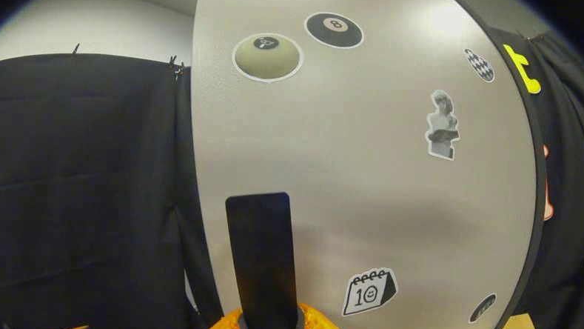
Prompt: camera to the surface at <467, 229> distance pls
Answer in centimetres. Return JSON.
Response: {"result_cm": 14}

Prompt: depth of the surface at <218, 264>
Answer in centimetres. Return JSON.
Response: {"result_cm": 14}

Prompt: Say the depth of the surface at <334, 284>. Answer in centimetres. Return JSON.
Response: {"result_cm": 14}

Prompt: Guess how far the surface at <328, 261> is from the lens. Answer in centimetres. Return JSON.
Response: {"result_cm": 14}

Prompt: Depth of the surface at <386, 257> from the viewer (centimetres)? Return JSON.
Response: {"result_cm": 14}

Prompt: camera to the surface at <257, 267> distance pls
Answer in centimetres. Return JSON.
Response: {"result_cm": 10}

Prompt: What's the length of the vector from the surface at <218, 264> to the surface at <328, 261> (centimetres)? Return JSON.
Response: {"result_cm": 7}

Prompt: Compute the norm of the vector from the surface at <334, 284> to the surface at <467, 229>. Answer in centimetres. Return JSON.
Response: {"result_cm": 12}

